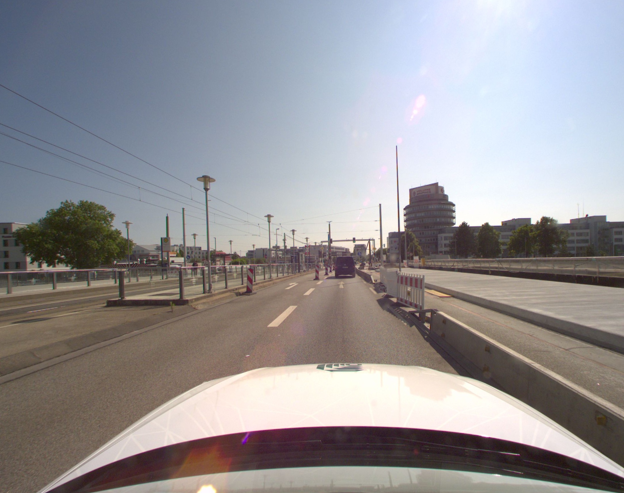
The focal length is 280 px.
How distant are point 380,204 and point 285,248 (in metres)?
41.6

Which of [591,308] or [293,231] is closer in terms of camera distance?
[591,308]

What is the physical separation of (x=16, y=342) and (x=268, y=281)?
13521 mm

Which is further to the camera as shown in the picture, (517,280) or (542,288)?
(517,280)

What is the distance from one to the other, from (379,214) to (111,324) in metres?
37.8

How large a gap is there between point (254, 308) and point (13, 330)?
5.20 m

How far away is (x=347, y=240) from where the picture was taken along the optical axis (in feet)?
184

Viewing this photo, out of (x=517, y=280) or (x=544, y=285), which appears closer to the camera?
(x=544, y=285)

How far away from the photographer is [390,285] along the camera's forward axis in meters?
10.3

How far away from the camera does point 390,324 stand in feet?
20.3

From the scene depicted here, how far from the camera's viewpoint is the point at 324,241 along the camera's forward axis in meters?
56.9

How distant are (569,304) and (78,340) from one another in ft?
36.6

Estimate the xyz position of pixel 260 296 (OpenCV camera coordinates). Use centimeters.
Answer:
(-220, 220, 1250)

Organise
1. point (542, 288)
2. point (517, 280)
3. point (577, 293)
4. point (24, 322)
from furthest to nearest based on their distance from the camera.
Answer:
point (517, 280), point (542, 288), point (577, 293), point (24, 322)

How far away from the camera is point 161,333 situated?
20.5 feet

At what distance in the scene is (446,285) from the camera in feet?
42.3

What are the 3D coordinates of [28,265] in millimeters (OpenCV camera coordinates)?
(-72957, 5151, 78782)

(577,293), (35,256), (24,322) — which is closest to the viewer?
(24,322)

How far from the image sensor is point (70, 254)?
79184 millimetres

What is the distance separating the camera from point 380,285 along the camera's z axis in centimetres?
1518

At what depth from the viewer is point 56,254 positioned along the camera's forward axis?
68786 millimetres

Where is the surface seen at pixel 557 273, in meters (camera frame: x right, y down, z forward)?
(12.29, 1.31, 12.76)

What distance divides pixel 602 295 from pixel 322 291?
10250 mm
